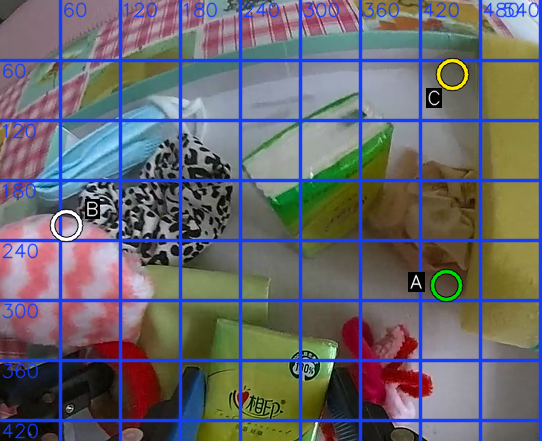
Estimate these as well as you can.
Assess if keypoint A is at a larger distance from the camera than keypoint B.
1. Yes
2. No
1
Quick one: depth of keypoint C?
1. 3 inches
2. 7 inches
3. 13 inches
2
